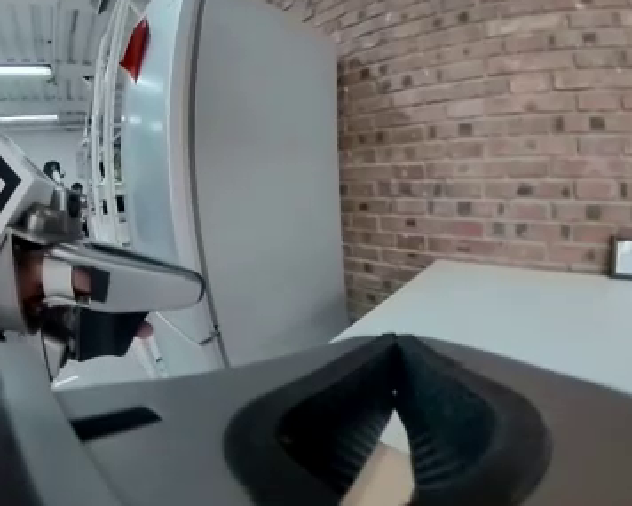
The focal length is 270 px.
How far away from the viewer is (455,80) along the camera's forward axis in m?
0.576

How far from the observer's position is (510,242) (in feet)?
1.979

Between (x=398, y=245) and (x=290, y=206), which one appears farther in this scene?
(x=398, y=245)

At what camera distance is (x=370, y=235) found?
935mm

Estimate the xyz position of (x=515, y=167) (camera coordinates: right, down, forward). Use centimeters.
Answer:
(51.2, -21.2, 53.6)

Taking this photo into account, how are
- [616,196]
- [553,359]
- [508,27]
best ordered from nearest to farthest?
[553,359] < [616,196] < [508,27]

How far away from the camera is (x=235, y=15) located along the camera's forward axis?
1.613 ft

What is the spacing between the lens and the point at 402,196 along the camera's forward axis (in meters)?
0.804

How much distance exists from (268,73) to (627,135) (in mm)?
932

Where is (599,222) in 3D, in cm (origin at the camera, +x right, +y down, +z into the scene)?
(68.7, -4.2, 41.9)

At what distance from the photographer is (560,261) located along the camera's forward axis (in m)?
0.518

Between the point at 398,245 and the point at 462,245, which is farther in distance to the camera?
the point at 398,245

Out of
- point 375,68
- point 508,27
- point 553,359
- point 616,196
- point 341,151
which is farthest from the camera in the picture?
point 341,151

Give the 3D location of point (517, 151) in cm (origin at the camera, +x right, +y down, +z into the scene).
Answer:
(51.1, -25.2, 52.0)

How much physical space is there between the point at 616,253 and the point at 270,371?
78.9cm

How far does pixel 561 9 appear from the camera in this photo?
0.302 metres

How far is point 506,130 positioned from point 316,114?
56.3 cm

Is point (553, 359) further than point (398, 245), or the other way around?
point (398, 245)

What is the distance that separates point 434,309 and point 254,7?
0.828 meters

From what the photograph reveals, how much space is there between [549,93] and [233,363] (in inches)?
41.36

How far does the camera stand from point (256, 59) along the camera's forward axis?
569 mm

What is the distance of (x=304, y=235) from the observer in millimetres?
815

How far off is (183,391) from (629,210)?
83.3 centimetres
